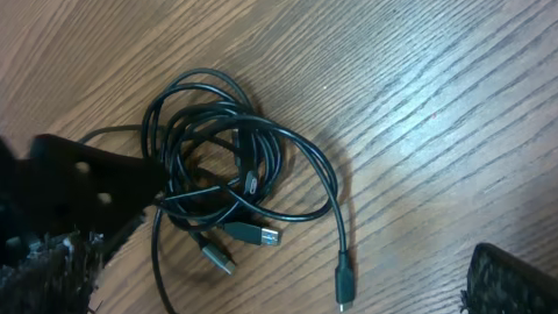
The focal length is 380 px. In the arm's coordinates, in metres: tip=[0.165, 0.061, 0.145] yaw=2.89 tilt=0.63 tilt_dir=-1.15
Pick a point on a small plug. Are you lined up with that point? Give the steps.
Small plug: pixel (343, 271)
Spot straight below the gripper: (392, 189)
Error right in the picture ≈ -0.029 m
Error up in the picture ≈ -0.053 m
Picture right, in the arm's axes = (cos(yaw), sin(yaw)) = (cos(2.89), sin(2.89)) = (-0.969, 0.249)
Picture up, in the arm's axes = (-sin(yaw), cos(yaw)) = (-0.249, -0.969)
Move = error right × picture right + error up × picture up = -0.029 × (-0.969, 0.249) + (-0.053) × (-0.249, -0.969) = (0.041, 0.044) m
Goal = tip + move = (0.165, 0.061) + (0.041, 0.044) = (0.206, 0.105) m
Length of the move = √(0.041² + 0.044²) = 0.060 m
Lined up (within 0.02 m)? 0.060 ≥ 0.02, so no
